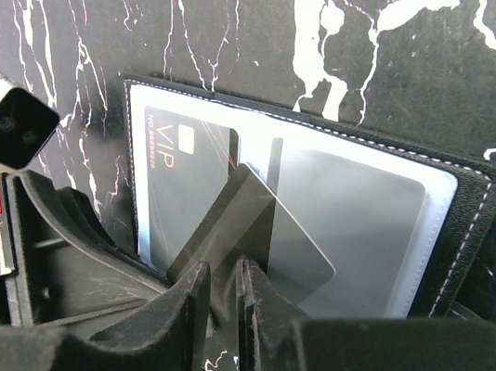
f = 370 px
Is the dark chip card located at (191, 152) within 0.01 m of the gripper's line of approach? Format: JSON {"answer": false}
The dark chip card located at (191, 152): how far in front of the fingers, along the direction the hand points in m? Format: JSON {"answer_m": 0.037}
